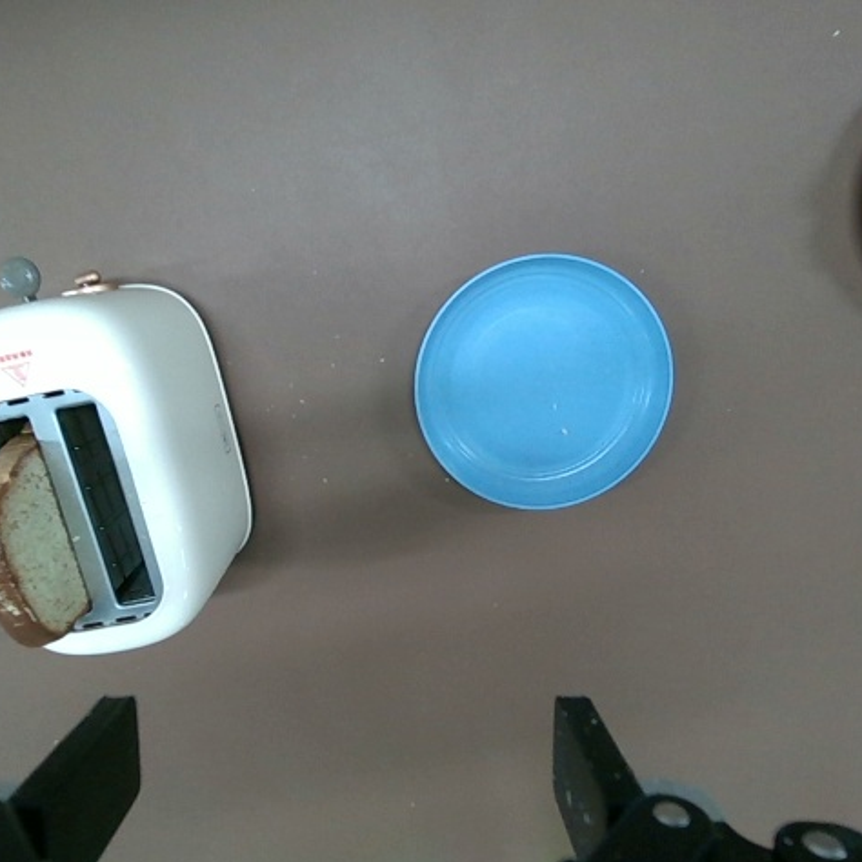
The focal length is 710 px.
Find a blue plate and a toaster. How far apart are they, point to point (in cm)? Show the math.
Blue plate: pixel (546, 364), depth ≈ 55.0 cm
Toaster: pixel (106, 368), depth ≈ 40.1 cm
Difference in the image plane ≈ 28.4 cm
Depth difference = 55.0 - 40.1 = 14.9 cm
Straight-line distance = √(difference in the image plane² + depth difference²) = √(28.4² + 14.9²) = 32.1 cm
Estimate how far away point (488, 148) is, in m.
0.52
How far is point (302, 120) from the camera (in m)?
0.51
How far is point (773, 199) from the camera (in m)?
0.53
